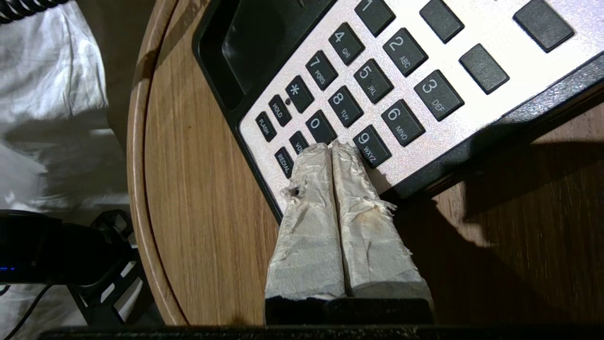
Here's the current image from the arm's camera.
Prompt: Looking at this photo, what's the depth of the keypad at (x=373, y=85)? A rough figure will do.
Response: About 12 centimeters

Prompt: In terms of distance from the camera, does pixel (x=148, y=170) exceed pixel (x=249, y=279)? Return a boolean.
Response: True

Prompt: Which sits closer to the camera, pixel (x=535, y=86) or pixel (x=339, y=68), in this frame?
Response: Pixel (x=535, y=86)

Prompt: Between pixel (x=585, y=130) and pixel (x=228, y=64), which is nearer the lens?
Response: Pixel (x=585, y=130)

Prompt: Calculate the distance from pixel (x=339, y=68) to the keypad at (x=373, y=85). A rough figure will do.
Response: About 2 centimeters

